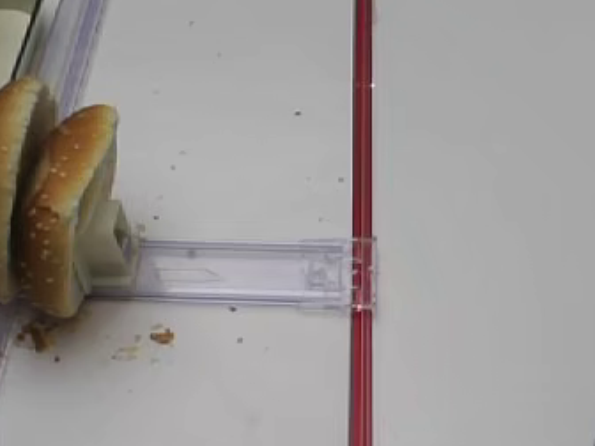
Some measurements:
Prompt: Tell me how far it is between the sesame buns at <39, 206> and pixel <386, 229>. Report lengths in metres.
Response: 0.161 m

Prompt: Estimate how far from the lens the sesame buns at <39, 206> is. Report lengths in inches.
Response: 12.3 in

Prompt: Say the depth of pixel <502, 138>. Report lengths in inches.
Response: 17.0 in

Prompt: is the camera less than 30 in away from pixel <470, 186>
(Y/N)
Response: Y

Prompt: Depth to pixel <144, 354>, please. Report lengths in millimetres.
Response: 367 mm

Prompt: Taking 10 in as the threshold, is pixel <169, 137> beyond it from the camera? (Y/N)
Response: Y

